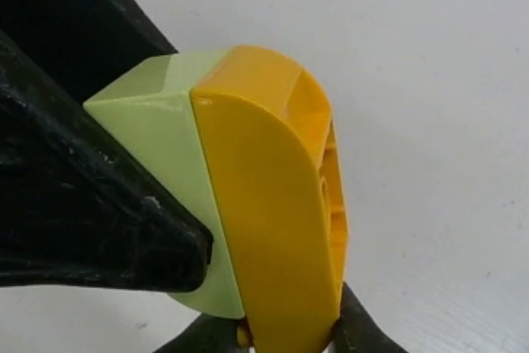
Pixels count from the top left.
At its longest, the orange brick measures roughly 0.067 m.
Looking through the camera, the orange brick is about 0.107 m away.
